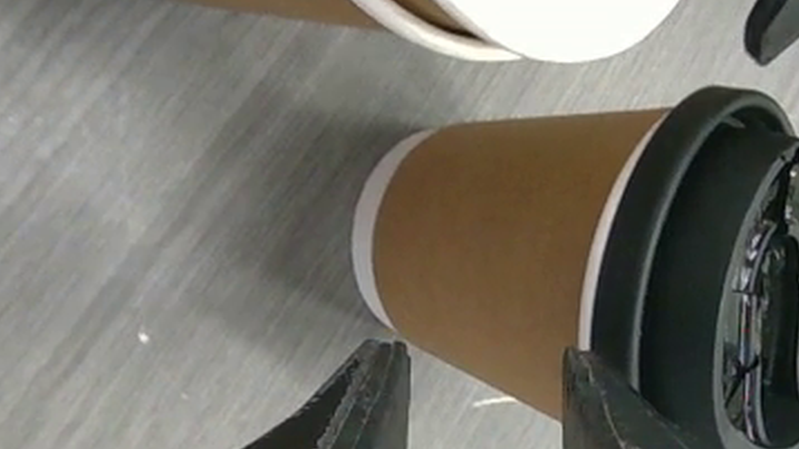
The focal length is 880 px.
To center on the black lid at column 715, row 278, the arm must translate right.
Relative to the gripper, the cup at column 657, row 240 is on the right.
